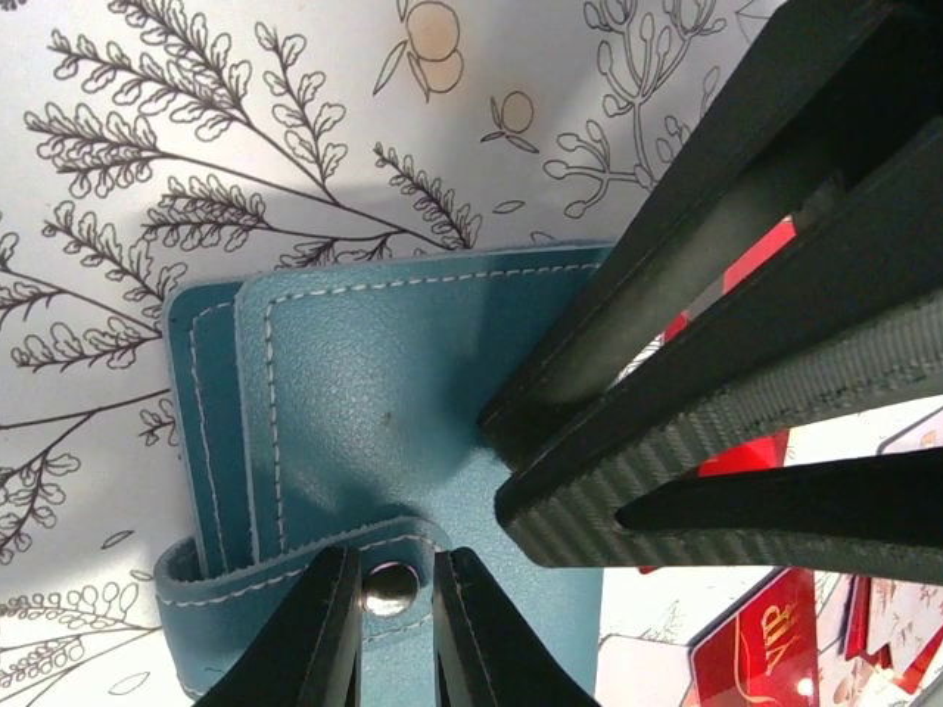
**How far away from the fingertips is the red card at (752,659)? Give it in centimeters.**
approx. 16.2 cm

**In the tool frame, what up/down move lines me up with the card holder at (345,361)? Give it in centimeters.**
up: 3.2 cm

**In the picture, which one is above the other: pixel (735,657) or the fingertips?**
the fingertips

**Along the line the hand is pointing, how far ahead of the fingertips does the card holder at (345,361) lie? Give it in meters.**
approx. 0.009 m

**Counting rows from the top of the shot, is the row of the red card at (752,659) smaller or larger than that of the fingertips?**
larger

